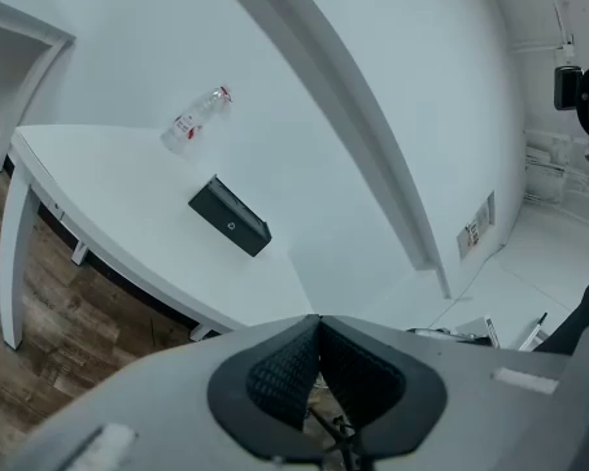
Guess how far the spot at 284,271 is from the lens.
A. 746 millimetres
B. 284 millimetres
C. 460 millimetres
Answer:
A. 746 millimetres
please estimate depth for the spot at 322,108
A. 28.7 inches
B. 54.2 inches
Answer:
A. 28.7 inches
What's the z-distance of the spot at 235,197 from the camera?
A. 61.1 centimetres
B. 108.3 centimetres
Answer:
A. 61.1 centimetres
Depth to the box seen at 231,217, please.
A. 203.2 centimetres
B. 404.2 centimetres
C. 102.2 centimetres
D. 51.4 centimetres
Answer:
D. 51.4 centimetres
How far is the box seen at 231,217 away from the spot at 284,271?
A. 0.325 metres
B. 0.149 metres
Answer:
A. 0.325 metres
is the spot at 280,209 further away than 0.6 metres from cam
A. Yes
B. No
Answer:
A. Yes
